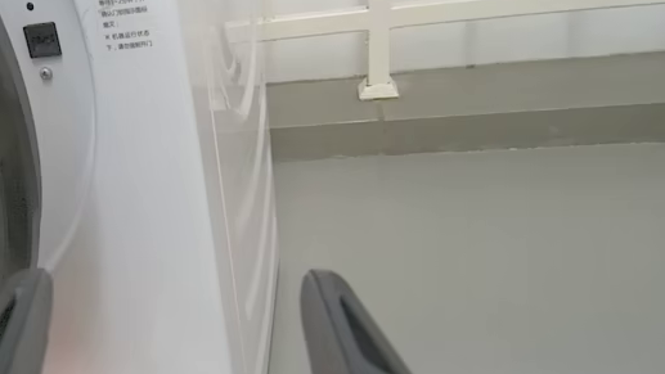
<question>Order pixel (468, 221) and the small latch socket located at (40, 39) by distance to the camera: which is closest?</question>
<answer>From the camera's viewpoint, the closer of pixel (468, 221) and the small latch socket located at (40, 39) is the small latch socket located at (40, 39).</answer>
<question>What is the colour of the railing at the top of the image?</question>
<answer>Cream or off-white</answer>
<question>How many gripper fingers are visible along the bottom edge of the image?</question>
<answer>Two</answer>
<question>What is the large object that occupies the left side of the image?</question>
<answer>A washing machine or dryer</answer>
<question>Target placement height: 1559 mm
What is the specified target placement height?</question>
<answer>1559 mm</answer>
